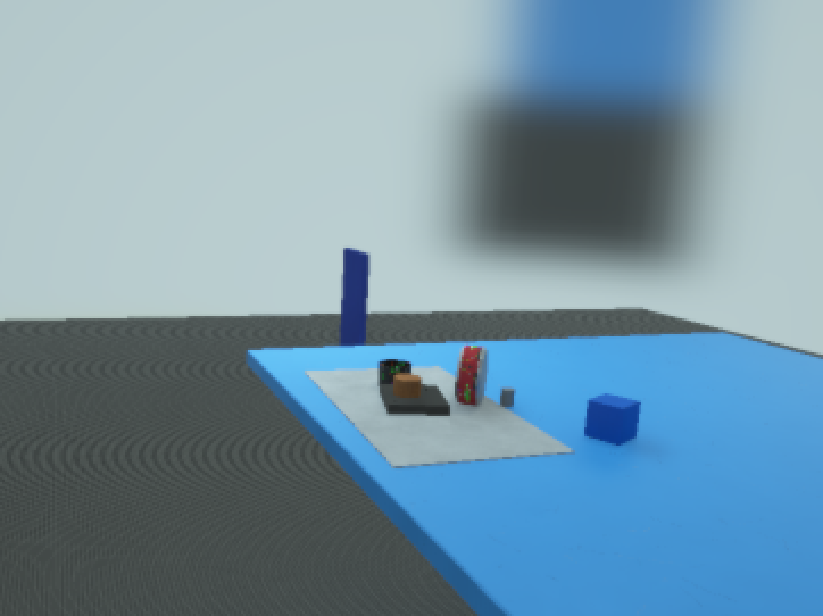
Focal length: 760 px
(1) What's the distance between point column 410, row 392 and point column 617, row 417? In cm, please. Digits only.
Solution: 27.8
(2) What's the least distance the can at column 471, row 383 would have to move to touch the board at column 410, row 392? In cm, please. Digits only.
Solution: 1.5
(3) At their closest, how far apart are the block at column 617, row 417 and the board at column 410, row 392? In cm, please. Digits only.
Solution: 17.9
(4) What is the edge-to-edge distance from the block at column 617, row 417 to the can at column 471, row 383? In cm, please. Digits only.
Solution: 14.8
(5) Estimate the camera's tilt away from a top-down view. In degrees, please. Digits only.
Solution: 80
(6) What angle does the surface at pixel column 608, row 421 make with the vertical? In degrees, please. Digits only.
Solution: 0
